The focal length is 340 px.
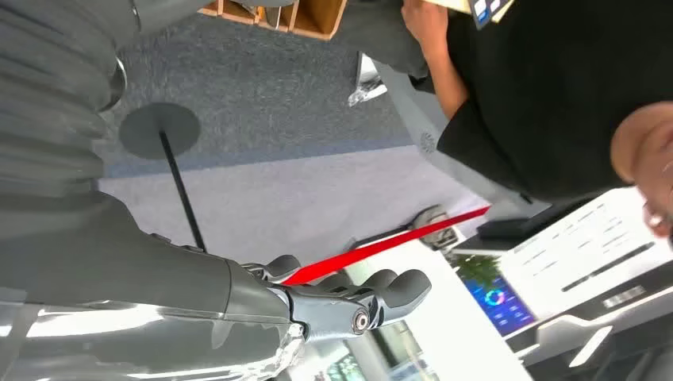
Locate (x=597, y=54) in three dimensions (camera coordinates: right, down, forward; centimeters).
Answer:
(40.4, -21.7, 52.1)

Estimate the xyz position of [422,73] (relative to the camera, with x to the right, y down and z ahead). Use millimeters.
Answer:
(230, -322, 901)

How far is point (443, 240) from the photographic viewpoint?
398.4 cm

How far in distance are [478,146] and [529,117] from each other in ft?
0.368

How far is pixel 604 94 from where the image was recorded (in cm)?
52.6

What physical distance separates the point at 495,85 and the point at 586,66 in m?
0.146

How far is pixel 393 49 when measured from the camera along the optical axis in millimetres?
803

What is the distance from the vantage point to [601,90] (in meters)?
0.527

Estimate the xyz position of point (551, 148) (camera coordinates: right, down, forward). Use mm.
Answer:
(383, -84, 602)

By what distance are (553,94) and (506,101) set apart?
0.265 ft

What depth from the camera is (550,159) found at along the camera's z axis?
0.610 meters

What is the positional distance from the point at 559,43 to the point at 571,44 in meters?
0.017

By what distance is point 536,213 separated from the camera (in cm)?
100.4

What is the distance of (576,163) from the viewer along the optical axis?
0.582 meters

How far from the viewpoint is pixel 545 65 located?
0.572 meters

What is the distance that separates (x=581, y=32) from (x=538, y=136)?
0.173m

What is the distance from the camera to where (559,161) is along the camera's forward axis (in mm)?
601
